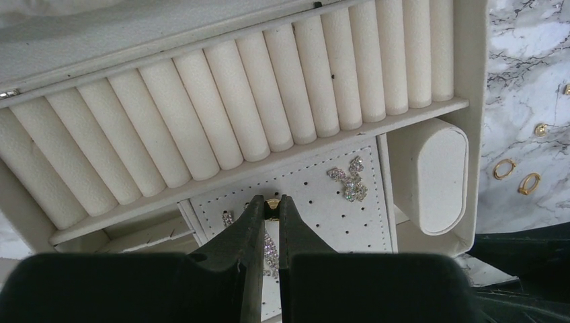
Input: Check which of pixel (x=543, y=155) and pixel (x=187, y=66) is farther from the camera.
Output: pixel (x=543, y=155)
Input: Check which of pixel (x=501, y=163) and pixel (x=139, y=198) is farther from the camera.
Output: pixel (x=501, y=163)
Input: Check which of pixel (x=514, y=72) and pixel (x=362, y=27) is farther from the camera.
Output: pixel (x=514, y=72)
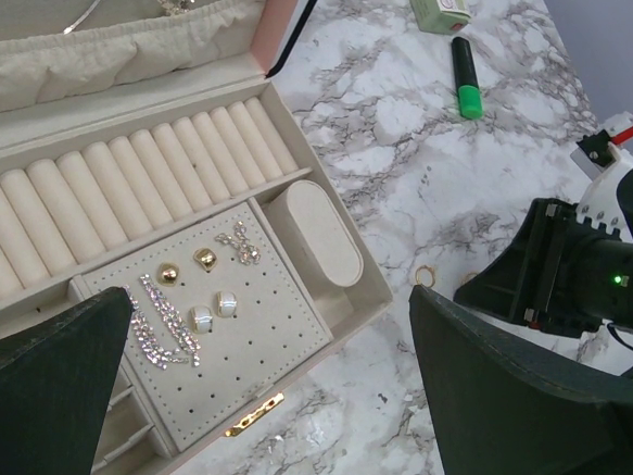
Input: Check which of pixel (x=160, y=371) and pixel (x=269, y=434) is farther from the camera.
Output: pixel (x=269, y=434)
Input: Check which of pixel (x=628, y=350) and pixel (x=227, y=420) is farther from the camera.
Output: pixel (x=628, y=350)
Input: Check which of pixel (x=399, y=198) and pixel (x=255, y=69) is farther from the camera.
Output: pixel (x=399, y=198)
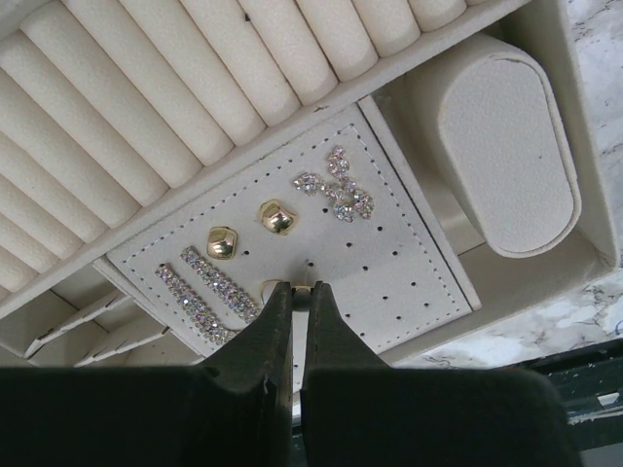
Input: Check which of pixel (x=563, y=51) and pixel (x=177, y=96) is farther from the camera.
Output: pixel (x=177, y=96)
Input: Check which of pixel (x=550, y=68) and pixel (x=426, y=337) is farther from the camera.
Output: pixel (x=426, y=337)
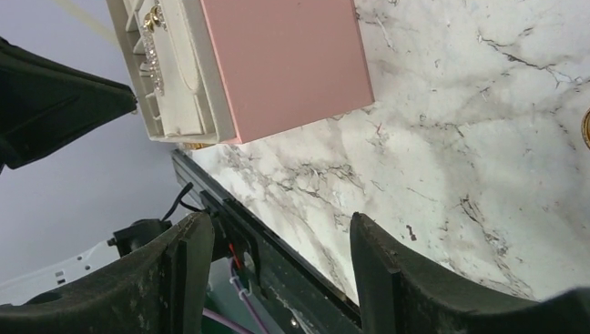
Input: Check which of pixel (x=305, y=325) and pixel (x=69, y=156) is farther from the camera.
Output: pixel (x=69, y=156)
Input: Check which of pixel (x=553, y=223) and pixel (x=211, y=95) is farther from the camera.
Output: pixel (x=211, y=95)
